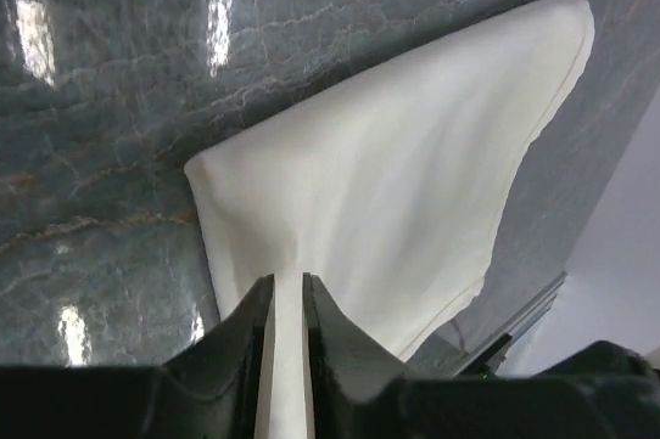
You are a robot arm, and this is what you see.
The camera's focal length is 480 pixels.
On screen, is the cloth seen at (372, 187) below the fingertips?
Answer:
No.
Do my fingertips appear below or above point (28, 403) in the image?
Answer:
In the image, the fingertips are above point (28, 403).
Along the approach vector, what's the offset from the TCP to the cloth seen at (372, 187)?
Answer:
The approach-axis offset between the TCP and the cloth is 65 millimetres.
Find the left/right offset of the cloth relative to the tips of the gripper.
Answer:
Measured sideways from the fingers, the position of the cloth is 38 millimetres to the right.
